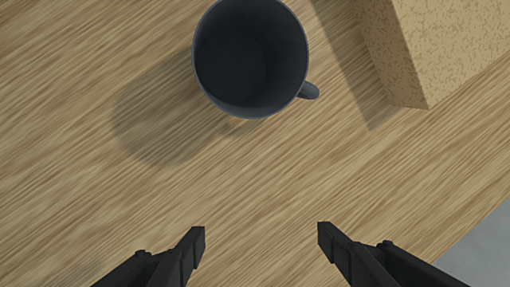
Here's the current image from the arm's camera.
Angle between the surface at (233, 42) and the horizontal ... 0 deg
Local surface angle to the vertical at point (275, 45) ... 4 deg
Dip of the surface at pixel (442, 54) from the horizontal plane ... 0 deg
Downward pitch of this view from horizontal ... 70 deg
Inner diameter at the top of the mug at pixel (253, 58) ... 0.08 m
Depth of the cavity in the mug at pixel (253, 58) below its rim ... 0.08 m
